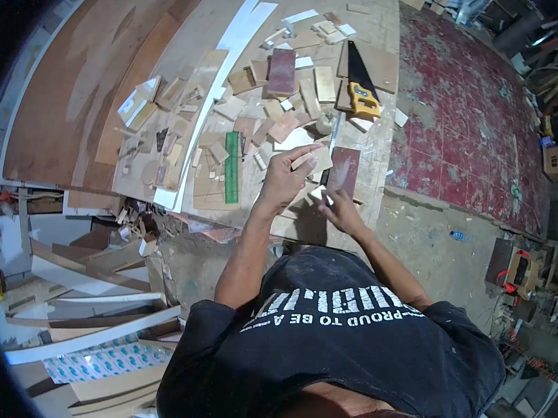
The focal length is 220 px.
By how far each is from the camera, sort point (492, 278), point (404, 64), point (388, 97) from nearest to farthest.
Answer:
point (388, 97) < point (404, 64) < point (492, 278)

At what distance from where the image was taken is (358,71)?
675 mm

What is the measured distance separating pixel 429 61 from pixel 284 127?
173.3cm

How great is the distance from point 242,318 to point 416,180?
1.435 meters

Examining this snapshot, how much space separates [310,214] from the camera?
2.373 ft

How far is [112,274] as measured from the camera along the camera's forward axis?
47.83 inches

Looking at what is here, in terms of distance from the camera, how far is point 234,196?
72.9cm

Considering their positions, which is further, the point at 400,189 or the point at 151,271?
the point at 151,271

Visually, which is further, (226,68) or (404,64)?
(404,64)

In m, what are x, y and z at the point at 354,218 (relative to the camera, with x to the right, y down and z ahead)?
(0.187, 0.023, 0.508)

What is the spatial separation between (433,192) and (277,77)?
1.322 metres

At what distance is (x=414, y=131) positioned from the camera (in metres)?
1.238

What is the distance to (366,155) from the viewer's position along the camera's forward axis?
0.709 m

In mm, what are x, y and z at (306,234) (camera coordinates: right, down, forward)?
(94, 88, 728)

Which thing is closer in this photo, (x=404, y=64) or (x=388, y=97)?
(x=388, y=97)

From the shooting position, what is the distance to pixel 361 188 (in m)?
0.700

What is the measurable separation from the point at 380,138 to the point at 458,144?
1207 mm

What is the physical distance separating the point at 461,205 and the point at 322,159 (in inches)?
63.92

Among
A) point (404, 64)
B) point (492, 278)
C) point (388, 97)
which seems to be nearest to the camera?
point (388, 97)

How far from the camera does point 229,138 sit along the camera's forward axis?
2.406 ft

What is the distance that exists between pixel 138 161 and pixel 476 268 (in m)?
2.666

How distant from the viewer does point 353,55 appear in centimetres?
67.9

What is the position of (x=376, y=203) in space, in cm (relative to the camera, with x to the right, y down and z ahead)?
(34.2, -2.3, 70.4)
